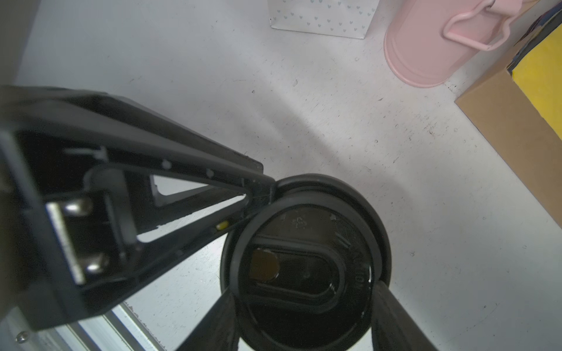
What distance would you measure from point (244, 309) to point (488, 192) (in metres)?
0.27

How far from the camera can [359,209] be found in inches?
4.11

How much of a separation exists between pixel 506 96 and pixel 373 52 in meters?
0.14

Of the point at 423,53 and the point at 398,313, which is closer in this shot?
the point at 398,313

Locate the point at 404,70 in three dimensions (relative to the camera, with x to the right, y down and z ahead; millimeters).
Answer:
(114, -113, 212)

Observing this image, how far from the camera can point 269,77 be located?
0.23 meters

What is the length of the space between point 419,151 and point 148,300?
326mm

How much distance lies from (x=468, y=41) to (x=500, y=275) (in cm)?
22.2

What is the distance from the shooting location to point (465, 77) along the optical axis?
0.766 feet

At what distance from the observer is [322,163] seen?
0.22 meters

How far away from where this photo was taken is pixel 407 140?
0.735ft

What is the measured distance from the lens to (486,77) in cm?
20.2

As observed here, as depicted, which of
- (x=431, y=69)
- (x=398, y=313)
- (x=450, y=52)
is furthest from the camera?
(x=431, y=69)

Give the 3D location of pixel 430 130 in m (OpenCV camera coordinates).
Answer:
(0.152, -0.056, 0.226)

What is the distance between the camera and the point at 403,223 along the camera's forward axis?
214 mm

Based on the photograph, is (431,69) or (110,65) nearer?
(431,69)

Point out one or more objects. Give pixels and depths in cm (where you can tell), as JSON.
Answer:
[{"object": "lid", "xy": [303, 218]}, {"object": "worktop", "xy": [334, 121], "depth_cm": 22.4}]

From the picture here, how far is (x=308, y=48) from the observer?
233 millimetres
